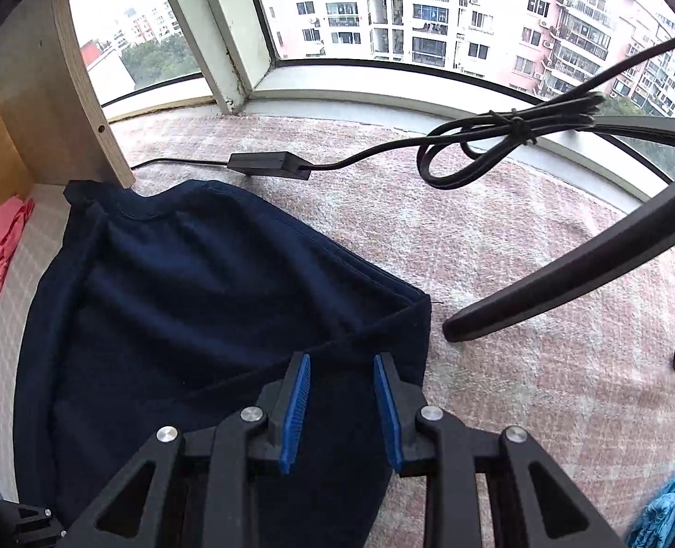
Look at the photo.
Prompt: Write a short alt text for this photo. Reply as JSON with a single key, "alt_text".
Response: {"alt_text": "A robot gripper above a dark navy garment on a pink and white checked cloth, beside windows looking out on apartment buildings."}

Prompt: Is the inline control box at [268, 164] less than 3 in away from where the picture was taken?
Response: No.

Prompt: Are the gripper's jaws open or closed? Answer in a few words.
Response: They're open.

Prompt: The point at [563, 278] is how far from the camera? Measure in inches. Roughly is fine.
Response: 3 in.

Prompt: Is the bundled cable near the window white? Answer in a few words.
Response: No, it's black.

Prompt: Of the spot at [207, 142] and the spot at [429, 198], which sits deeper in the scene?
Response: The spot at [207, 142].

